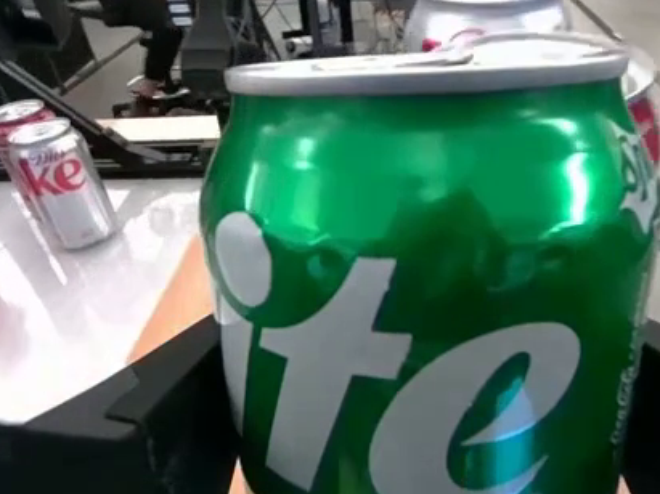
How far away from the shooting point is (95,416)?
63 mm

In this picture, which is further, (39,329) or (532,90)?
(39,329)

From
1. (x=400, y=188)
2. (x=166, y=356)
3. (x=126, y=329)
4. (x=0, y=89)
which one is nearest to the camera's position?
(x=400, y=188)

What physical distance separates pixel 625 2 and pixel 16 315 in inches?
180.01

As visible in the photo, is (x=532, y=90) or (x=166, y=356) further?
(x=166, y=356)

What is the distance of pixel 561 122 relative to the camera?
0.195 ft

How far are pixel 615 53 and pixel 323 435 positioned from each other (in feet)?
0.203

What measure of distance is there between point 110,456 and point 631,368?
0.065 m

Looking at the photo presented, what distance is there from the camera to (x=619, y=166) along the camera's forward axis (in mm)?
61

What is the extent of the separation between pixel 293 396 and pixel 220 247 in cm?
2.2

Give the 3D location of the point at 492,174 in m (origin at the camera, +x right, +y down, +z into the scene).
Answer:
(0.018, -0.008, 0.057)

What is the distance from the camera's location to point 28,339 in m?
0.471

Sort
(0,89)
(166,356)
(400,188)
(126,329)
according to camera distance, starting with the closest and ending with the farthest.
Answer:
(400,188), (166,356), (126,329), (0,89)

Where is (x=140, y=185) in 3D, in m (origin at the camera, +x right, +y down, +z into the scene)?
(-0.241, -0.079, 0.682)

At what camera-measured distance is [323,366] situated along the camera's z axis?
6.5cm

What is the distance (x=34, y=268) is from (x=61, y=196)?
0.087 metres

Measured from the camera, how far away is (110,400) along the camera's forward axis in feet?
0.221

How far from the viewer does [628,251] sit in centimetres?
6.1

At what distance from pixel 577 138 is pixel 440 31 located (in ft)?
0.465

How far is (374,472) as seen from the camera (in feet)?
0.221

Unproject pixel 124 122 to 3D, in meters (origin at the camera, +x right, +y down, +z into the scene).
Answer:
(-0.319, -0.194, 0.832)

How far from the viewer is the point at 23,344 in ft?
1.530

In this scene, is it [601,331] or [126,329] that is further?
[126,329]
